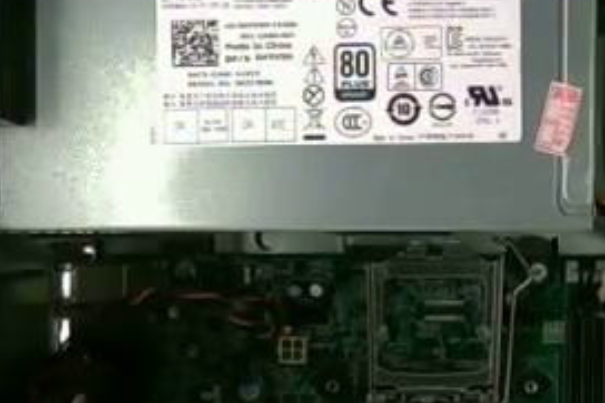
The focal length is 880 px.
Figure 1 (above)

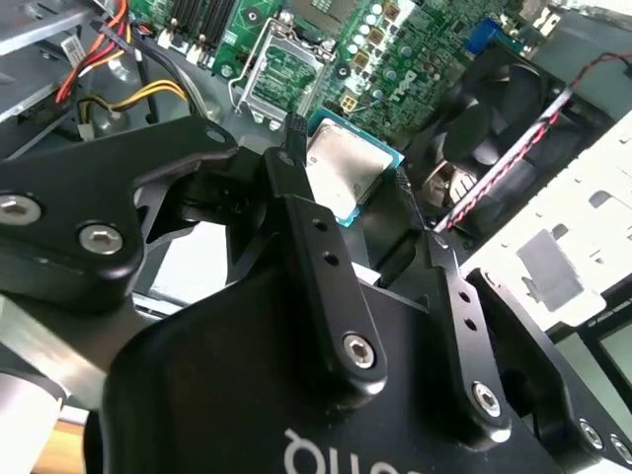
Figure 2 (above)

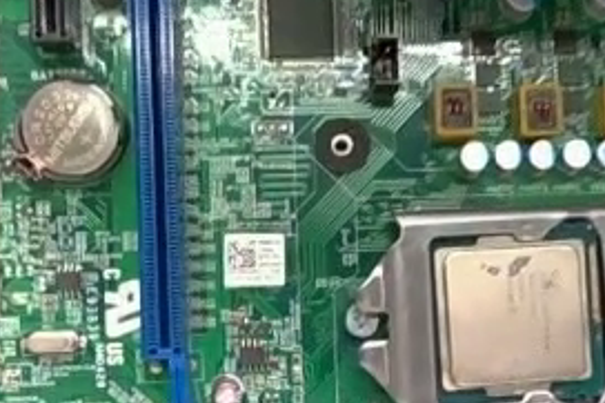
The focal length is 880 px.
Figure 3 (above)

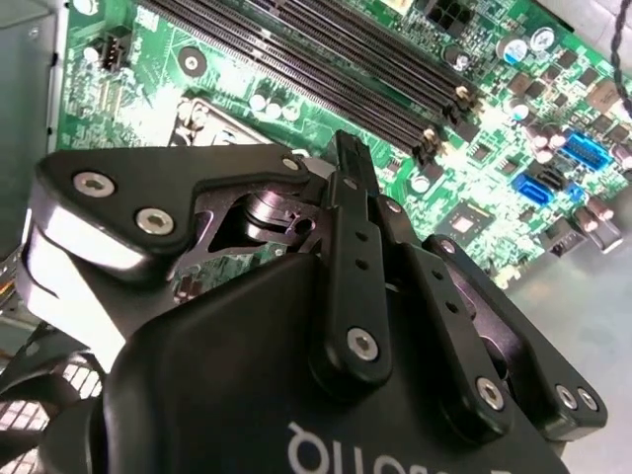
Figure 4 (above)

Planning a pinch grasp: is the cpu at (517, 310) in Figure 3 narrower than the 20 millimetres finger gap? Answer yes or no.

No.

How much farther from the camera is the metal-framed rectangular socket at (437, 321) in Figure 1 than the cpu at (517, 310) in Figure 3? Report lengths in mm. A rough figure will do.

140

